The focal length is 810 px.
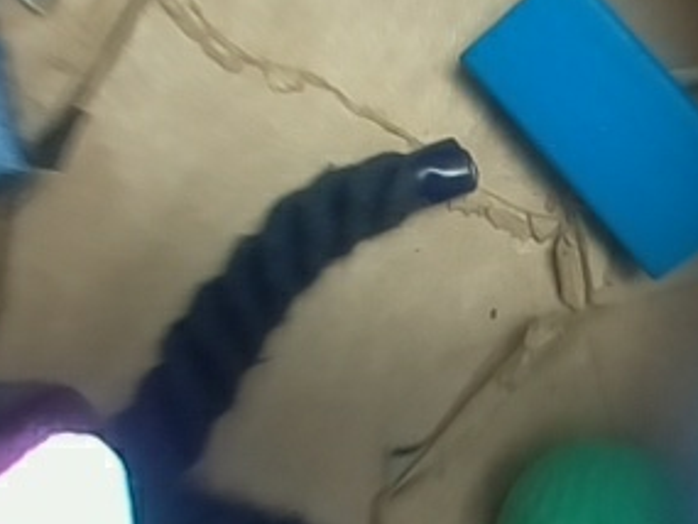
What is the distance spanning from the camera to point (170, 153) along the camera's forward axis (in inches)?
6.69

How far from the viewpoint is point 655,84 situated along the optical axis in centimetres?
15.7

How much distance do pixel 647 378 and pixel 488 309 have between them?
40 mm

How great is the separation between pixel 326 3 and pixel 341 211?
0.045 metres

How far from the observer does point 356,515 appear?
181 millimetres

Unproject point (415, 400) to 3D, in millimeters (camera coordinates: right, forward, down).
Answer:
(14, 180, 30)

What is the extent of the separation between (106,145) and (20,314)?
0.039 meters

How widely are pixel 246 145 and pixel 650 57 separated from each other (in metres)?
0.086

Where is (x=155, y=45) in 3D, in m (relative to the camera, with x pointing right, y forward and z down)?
(-0.041, 0.167, -0.045)

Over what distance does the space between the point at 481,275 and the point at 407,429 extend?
0.121 feet

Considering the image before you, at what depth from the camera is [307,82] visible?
171mm

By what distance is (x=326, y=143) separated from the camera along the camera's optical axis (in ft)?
0.567

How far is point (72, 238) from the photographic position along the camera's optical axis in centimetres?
17.0

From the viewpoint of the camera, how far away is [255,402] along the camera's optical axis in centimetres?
17.7

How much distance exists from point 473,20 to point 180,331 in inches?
3.57

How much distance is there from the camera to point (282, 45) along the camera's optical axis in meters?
0.170

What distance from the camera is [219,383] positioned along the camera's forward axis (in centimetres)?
16.9

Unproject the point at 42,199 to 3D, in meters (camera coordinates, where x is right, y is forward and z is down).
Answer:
(-0.063, 0.168, -0.013)
